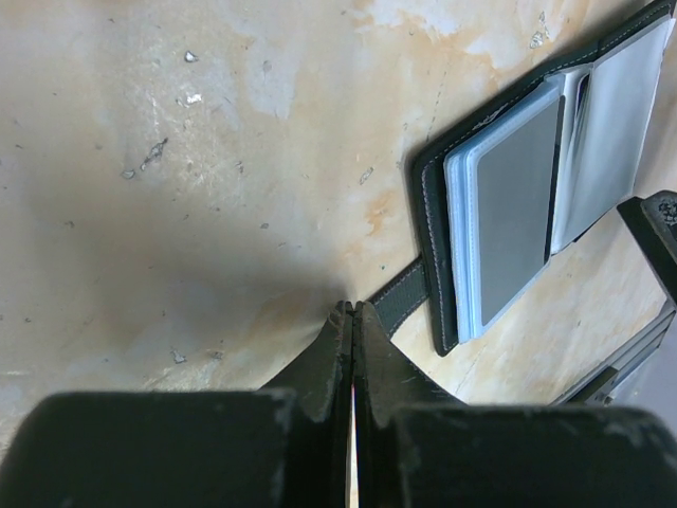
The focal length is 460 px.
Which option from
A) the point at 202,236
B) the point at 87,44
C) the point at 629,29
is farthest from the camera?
the point at 629,29

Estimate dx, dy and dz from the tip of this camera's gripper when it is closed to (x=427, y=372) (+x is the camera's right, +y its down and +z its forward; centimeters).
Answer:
(3.6, 3.5, 6.1)

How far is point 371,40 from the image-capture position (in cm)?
11.6

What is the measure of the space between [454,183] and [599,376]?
408 mm

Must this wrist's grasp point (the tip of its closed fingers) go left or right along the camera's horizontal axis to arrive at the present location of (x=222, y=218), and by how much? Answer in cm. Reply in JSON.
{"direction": "left", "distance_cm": 3.3}

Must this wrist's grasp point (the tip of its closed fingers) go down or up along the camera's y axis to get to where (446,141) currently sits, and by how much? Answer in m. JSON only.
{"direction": "up", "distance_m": 0.055}

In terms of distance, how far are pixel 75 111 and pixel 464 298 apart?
14.6 centimetres

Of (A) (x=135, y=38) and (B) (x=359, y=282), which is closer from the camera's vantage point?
(A) (x=135, y=38)

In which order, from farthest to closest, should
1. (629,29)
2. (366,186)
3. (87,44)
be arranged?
(629,29) → (366,186) → (87,44)

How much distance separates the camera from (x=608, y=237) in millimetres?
299

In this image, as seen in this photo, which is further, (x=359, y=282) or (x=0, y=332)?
(x=359, y=282)

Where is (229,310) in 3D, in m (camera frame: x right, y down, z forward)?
(-0.029, 0.015, 0.122)

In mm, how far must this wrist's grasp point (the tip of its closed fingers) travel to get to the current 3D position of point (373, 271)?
16

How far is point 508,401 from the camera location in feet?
1.003

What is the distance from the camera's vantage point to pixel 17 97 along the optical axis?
0.076 m

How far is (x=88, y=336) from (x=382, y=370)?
2.53 inches

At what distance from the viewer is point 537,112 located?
0.158 metres

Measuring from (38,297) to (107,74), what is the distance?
4.5cm

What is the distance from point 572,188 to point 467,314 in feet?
0.249

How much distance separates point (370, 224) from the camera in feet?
0.473

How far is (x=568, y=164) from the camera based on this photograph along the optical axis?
188mm

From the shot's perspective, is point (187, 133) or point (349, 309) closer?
point (187, 133)

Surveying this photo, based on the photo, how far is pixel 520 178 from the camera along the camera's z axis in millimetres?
169

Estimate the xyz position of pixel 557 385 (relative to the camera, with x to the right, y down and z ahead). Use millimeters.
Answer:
(184, 110, 374)

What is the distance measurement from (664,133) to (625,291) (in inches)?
6.03

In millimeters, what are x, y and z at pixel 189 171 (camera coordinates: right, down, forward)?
(-32, -18, 100)

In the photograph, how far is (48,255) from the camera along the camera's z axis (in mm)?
89
